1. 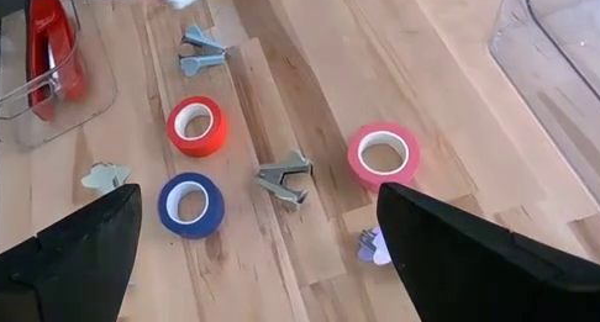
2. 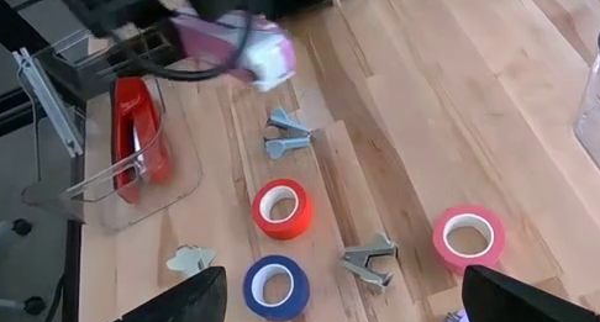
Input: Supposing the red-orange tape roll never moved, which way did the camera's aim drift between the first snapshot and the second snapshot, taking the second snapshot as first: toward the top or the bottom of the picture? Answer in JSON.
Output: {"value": "the bottom"}
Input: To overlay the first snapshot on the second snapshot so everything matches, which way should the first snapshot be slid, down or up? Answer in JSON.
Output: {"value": "down"}
